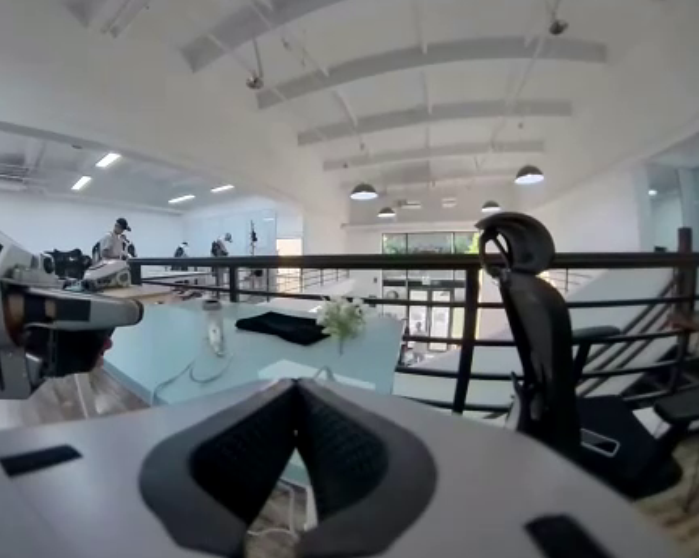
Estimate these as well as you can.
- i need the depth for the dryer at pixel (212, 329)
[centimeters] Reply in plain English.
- From the lens, the dryer at pixel (212, 329) is about 64.9 centimeters away.
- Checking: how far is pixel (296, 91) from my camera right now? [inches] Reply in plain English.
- From the lens, pixel (296, 91) is about 125.9 inches away.
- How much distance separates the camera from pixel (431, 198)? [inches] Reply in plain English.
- The camera sees pixel (431, 198) at a depth of 259.1 inches.
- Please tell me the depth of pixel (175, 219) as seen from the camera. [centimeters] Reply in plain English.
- Pixel (175, 219) is at a depth of 532.6 centimeters.
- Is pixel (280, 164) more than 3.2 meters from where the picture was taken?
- Yes.
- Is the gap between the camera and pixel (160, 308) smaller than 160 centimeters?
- Yes.
